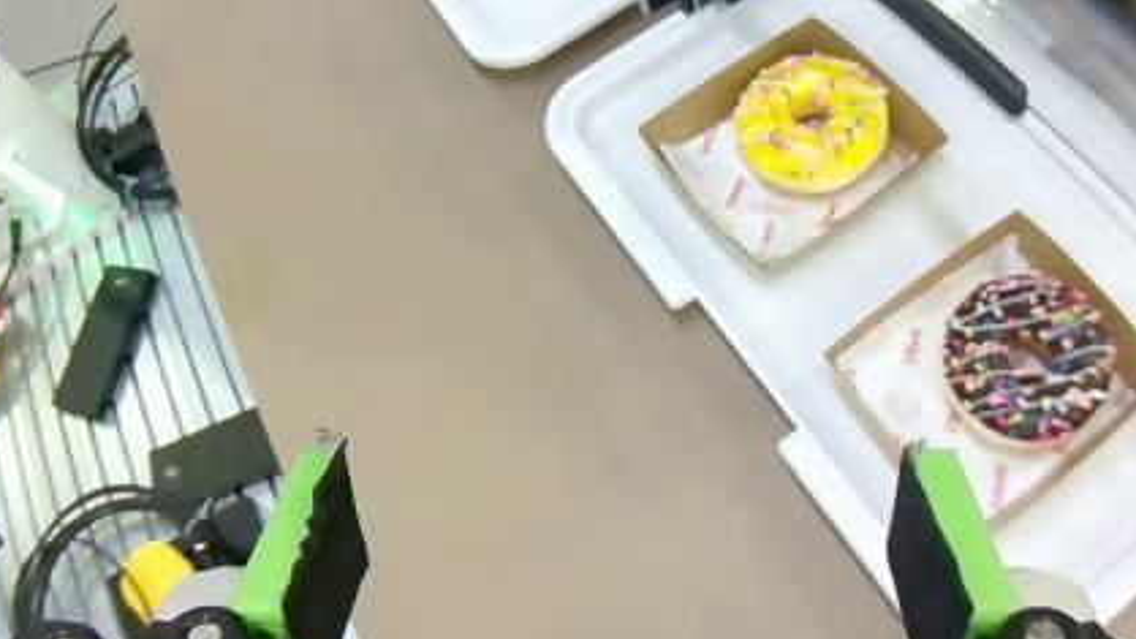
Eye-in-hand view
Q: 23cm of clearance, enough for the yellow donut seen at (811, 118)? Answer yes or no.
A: yes
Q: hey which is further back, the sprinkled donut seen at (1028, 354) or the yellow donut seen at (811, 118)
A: the yellow donut
